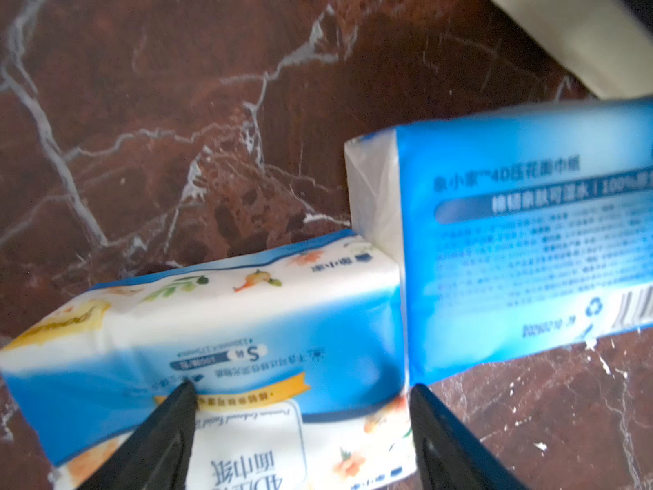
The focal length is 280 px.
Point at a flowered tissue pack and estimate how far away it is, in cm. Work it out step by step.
Pixel: (213, 340)
Opposite edges: (11, 394), (404, 355)
Apparent size = √((404 - 11)² + (394 - 355)²) = 395 px
Actual size ≈ 13.3 cm
Depth = focal length · actual size / apparent size = 280 · 13.3 / 395 = 9.4 cm
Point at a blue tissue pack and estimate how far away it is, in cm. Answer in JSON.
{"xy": [544, 246], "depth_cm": 9.4}
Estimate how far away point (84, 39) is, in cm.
12.4
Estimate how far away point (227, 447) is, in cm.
9.9
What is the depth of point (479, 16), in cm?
14.6
